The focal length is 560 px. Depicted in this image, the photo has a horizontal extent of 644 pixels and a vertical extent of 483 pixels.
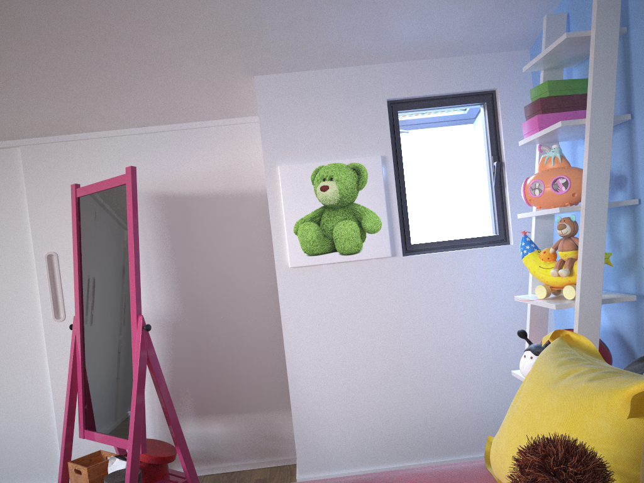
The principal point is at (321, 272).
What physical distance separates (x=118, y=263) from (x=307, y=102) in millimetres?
1054

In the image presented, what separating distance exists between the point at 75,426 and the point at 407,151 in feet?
6.90

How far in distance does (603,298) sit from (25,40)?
2.18m

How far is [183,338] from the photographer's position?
2.79m

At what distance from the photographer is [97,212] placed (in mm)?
2404

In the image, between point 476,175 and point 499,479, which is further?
point 476,175

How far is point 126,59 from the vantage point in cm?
218

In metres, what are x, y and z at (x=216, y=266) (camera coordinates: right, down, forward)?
(-0.53, -0.03, 2.79)

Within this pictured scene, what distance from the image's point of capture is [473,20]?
219 cm

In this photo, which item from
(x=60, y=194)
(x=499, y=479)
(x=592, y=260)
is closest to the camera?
(x=499, y=479)

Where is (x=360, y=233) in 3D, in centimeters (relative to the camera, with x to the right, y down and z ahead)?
(17, -17, 242)

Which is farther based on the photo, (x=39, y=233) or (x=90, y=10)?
(x=39, y=233)

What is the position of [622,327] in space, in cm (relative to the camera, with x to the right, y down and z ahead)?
(106, 20, 195)

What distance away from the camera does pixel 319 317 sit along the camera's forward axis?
2.45 meters

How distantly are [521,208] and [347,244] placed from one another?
788mm

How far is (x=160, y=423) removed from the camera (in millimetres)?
2805

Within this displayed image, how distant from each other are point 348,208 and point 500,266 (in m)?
0.72

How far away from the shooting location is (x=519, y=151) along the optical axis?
8.06 ft

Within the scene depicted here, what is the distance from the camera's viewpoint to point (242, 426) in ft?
9.25

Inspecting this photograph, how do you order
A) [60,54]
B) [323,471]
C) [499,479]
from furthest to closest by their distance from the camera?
[323,471] > [60,54] > [499,479]

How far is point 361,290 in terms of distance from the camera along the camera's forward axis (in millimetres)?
2450

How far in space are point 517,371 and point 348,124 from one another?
1.23m

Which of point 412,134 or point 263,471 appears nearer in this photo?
point 412,134
